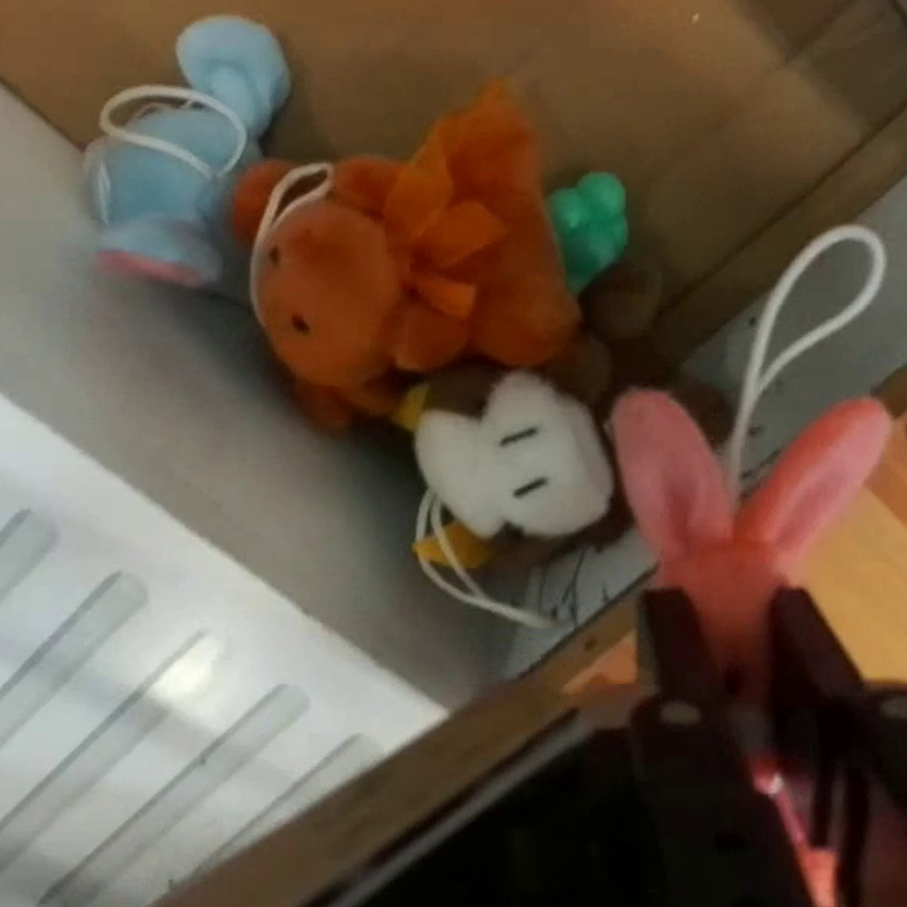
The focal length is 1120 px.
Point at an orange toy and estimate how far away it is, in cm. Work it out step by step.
Location: (405, 257)
Endpoints: (255, 309), (546, 215)
Span in pixels = sqrt((546 - 255)^2 + (309 - 215)^2) = 306 px
Physical span: about 5.7 cm
Distance = focal length * physical span / span in pixels = 1120 * 5.7 / 306 = 20.9 cm
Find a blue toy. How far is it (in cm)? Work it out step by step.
Location: (168, 158)
Endpoints: (101, 118), (248, 165)
Span in pixels = sqrt((248 - 101)^2 + (165 - 118)^2) = 154 px
Physical span: about 3.1 cm
Distance = focal length * physical span / span in pixels = 1120 * 3.1 / 154 = 22.5 cm
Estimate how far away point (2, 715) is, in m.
0.20
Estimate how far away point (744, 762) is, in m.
0.12
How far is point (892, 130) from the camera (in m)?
0.24
